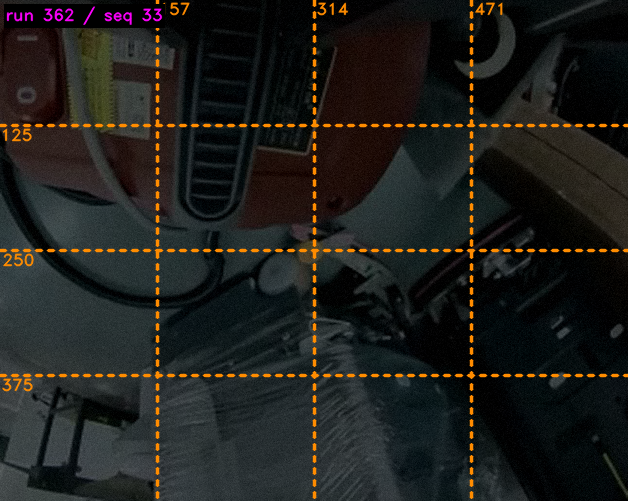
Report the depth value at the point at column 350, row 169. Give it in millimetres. 165 mm.
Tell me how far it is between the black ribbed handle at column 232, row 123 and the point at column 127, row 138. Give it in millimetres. 63 mm.
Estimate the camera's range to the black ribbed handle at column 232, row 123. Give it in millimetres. 99 mm.
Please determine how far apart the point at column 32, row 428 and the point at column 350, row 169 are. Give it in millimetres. 4302 mm.
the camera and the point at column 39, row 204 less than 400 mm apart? No.
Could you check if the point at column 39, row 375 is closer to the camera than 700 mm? No.
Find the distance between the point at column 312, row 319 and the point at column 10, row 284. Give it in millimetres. 912 mm.
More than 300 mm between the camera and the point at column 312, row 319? Yes.
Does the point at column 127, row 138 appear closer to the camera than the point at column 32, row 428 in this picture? Yes.
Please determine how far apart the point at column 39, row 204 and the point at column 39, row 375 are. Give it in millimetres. 1193 mm.
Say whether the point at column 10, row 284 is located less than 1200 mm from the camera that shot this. Yes.
